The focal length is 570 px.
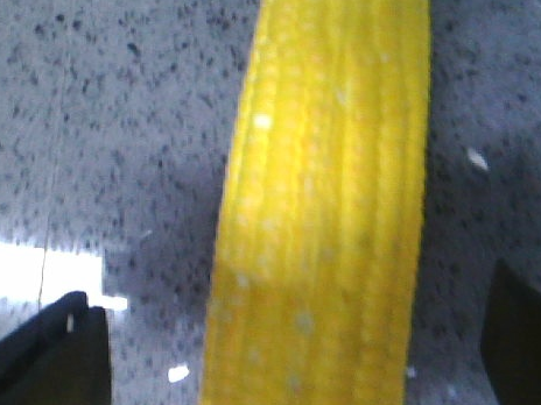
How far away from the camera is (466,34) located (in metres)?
0.17

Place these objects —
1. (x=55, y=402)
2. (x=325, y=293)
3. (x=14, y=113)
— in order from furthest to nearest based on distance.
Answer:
1. (x=14, y=113)
2. (x=325, y=293)
3. (x=55, y=402)

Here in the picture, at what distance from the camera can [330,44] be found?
0.416ft

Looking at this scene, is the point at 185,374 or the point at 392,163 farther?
the point at 185,374

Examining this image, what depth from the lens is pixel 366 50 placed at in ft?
0.42

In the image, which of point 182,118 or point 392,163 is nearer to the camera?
point 392,163

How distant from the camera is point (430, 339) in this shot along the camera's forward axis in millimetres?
176

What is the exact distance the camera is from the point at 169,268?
170 millimetres

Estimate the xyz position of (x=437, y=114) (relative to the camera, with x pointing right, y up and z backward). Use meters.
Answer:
(0.050, 0.026, -0.170)

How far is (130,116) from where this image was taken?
0.17 m

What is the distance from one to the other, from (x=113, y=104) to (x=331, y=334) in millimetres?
91

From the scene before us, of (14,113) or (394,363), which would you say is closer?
(394,363)

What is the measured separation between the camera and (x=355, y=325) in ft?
0.42

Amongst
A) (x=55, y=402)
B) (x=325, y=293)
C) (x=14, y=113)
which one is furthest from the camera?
(x=14, y=113)

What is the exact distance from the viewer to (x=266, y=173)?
0.13m

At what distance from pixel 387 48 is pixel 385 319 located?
0.06m

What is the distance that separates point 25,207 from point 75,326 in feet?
0.25

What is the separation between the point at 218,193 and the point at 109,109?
4.0 centimetres

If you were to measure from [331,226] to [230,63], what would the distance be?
66 millimetres

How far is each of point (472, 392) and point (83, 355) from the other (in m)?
0.12

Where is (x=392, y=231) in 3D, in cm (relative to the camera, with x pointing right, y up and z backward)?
(2.8, -0.6, -13.1)

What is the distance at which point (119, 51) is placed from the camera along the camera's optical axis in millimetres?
165

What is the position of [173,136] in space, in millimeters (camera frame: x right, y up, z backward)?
(-28, 19, -167)
